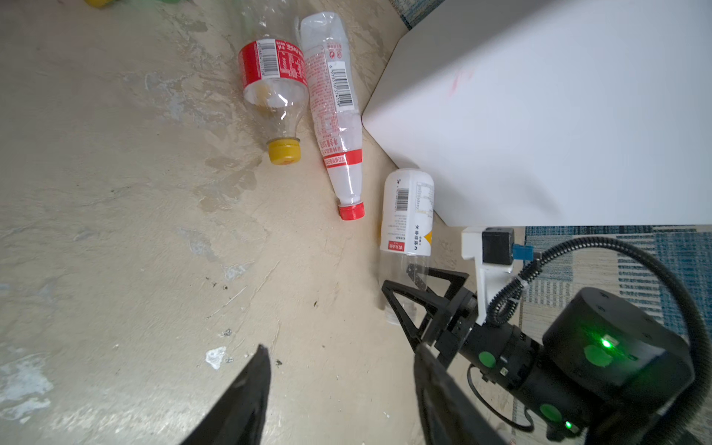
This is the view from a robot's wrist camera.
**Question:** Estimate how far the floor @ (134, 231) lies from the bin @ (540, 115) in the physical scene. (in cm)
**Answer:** around 35.9 cm

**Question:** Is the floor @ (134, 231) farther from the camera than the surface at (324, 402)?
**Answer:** nope

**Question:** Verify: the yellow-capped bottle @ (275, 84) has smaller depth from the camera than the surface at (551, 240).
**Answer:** yep

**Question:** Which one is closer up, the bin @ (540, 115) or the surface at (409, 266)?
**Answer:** the bin @ (540, 115)

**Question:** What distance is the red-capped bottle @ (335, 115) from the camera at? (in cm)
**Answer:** around 26.2 cm

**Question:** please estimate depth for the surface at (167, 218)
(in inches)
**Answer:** around 8.1 in

